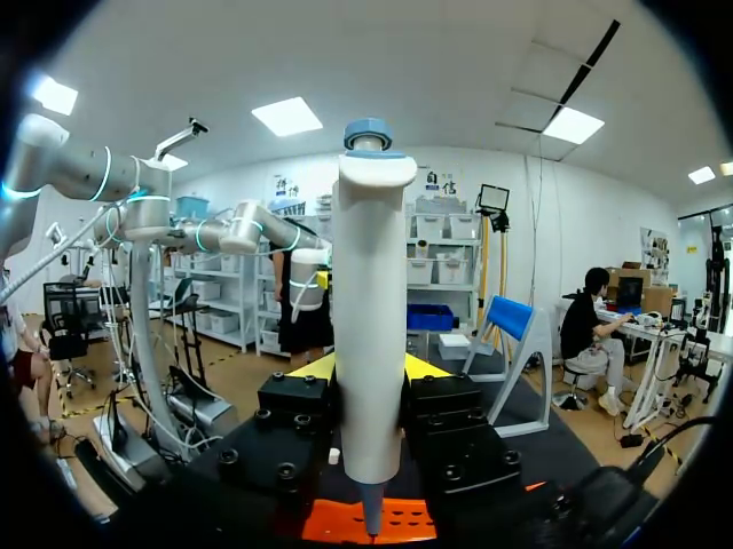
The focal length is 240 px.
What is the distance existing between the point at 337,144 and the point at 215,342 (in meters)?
3.085

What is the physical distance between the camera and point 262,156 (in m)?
2.981

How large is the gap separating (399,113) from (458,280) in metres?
1.752

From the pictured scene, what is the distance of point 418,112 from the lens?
79.58 inches

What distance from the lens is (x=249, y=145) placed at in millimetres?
2633

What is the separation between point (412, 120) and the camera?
217.7 centimetres

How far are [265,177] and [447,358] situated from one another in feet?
11.092

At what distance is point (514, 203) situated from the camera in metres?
2.477

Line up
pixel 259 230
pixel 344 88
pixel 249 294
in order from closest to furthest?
pixel 259 230 < pixel 344 88 < pixel 249 294

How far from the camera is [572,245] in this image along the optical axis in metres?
2.312

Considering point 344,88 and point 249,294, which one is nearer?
point 344,88

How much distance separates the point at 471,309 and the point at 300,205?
2439 millimetres

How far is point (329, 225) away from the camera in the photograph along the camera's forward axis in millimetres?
2368

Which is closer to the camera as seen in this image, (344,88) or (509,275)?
(344,88)

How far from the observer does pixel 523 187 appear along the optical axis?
245.1cm

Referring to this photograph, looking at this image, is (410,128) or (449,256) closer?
(449,256)

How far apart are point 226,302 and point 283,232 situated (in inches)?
107.14

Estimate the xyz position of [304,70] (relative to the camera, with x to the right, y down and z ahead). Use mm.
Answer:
(-543, -1593, 1410)

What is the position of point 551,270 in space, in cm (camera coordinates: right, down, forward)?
(222.0, 3.8, 237.9)

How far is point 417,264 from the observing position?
6.864ft

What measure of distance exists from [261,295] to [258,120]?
213.5 cm

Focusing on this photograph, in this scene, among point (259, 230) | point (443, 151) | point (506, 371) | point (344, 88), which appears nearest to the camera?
point (506, 371)

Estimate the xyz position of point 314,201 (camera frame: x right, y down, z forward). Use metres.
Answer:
(-0.729, -0.841, 2.963)
